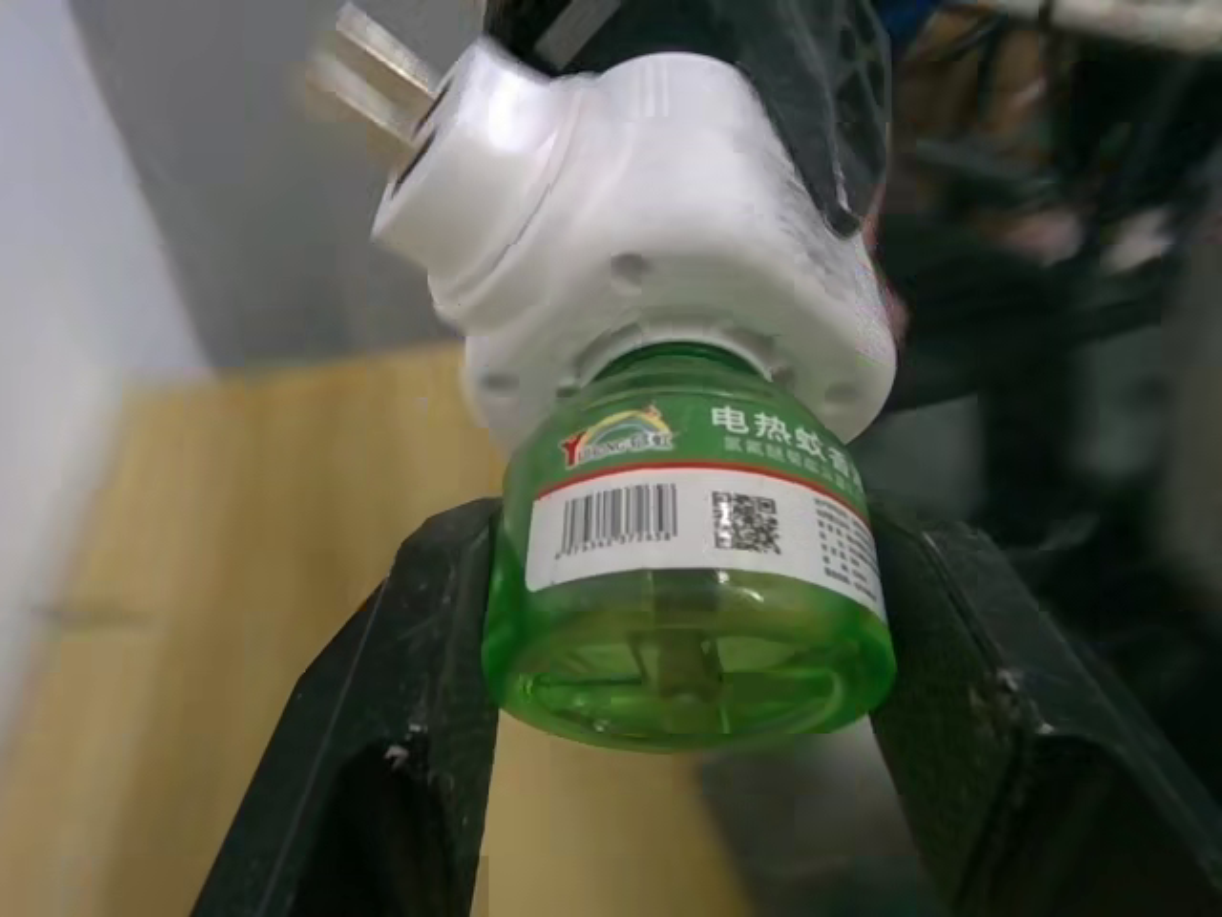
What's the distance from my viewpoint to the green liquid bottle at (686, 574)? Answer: 6.2 cm
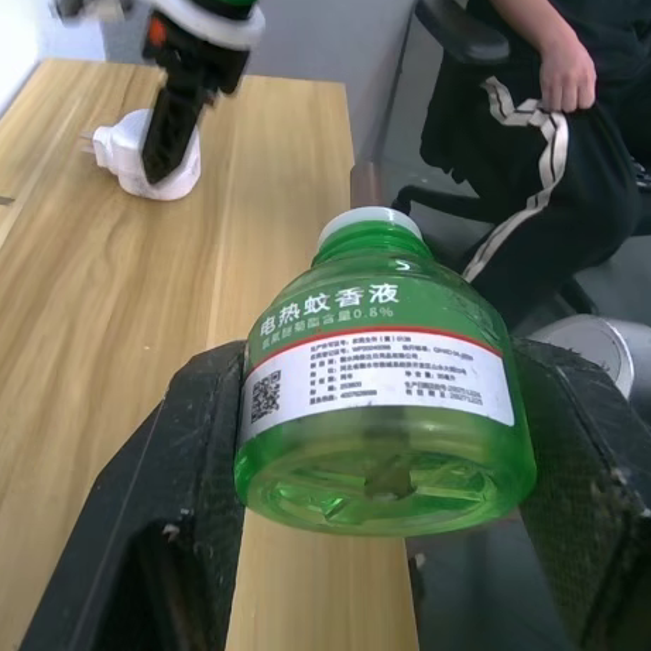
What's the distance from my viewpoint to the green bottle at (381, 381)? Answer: 6.6 cm
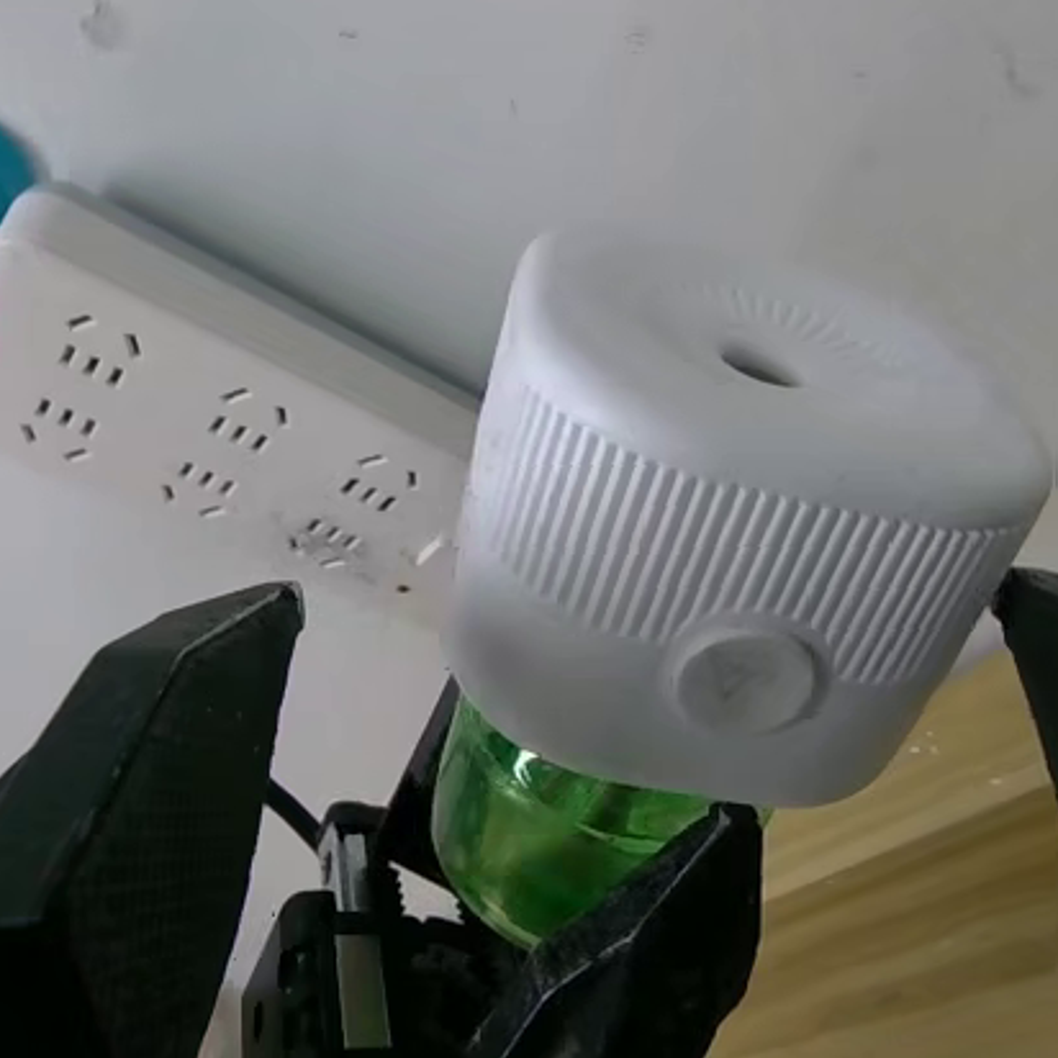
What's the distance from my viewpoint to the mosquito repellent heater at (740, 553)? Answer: 8.1 cm
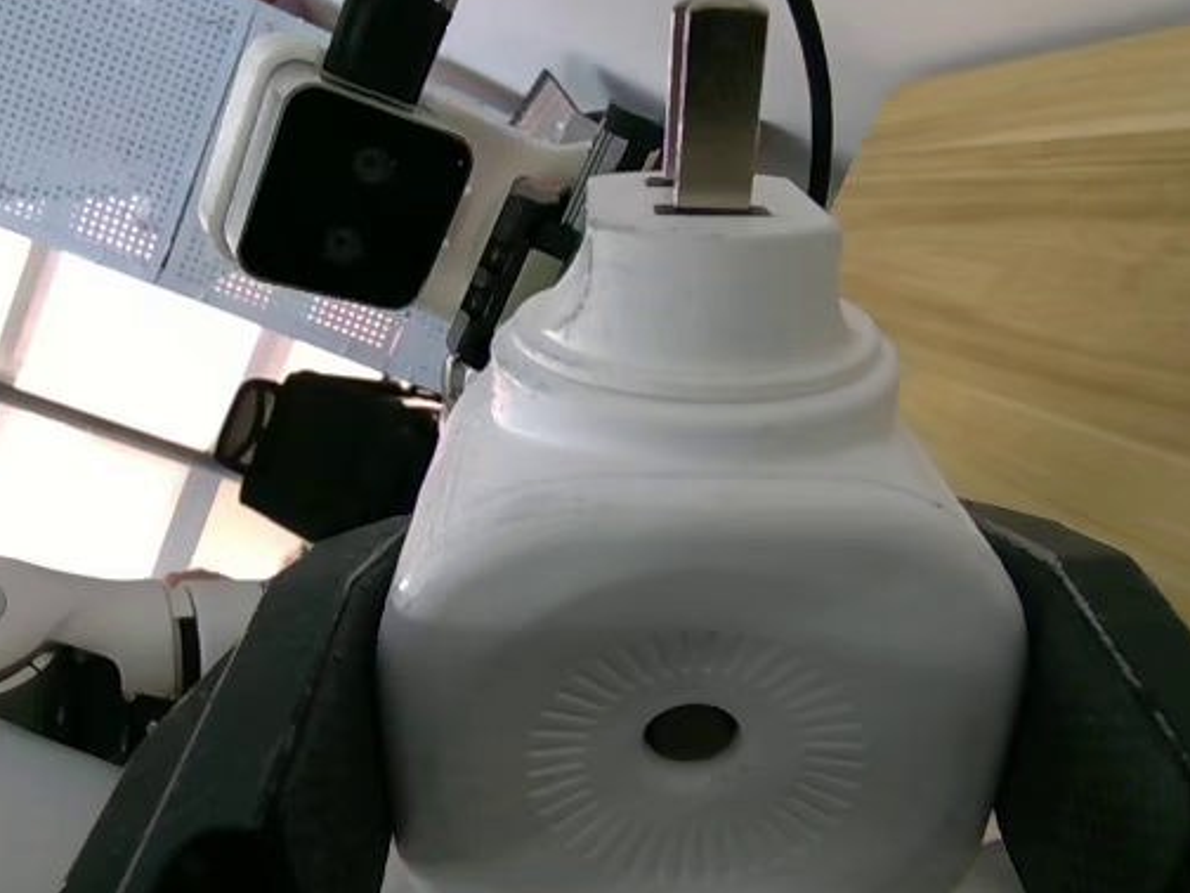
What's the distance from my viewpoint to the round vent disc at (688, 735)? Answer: 8.1 cm
